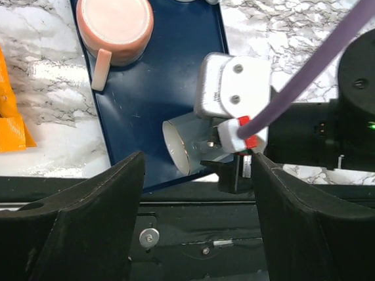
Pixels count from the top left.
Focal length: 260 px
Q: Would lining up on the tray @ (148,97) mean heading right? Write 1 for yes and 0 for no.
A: 0
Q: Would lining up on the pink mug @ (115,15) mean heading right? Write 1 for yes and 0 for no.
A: 0
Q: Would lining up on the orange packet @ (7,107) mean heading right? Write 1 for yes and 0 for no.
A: 0
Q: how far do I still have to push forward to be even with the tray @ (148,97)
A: I'd say 0.199 meters.
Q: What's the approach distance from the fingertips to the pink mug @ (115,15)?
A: About 0.195 meters along the axis.
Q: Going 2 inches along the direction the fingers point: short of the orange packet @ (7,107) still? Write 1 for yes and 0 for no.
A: 1
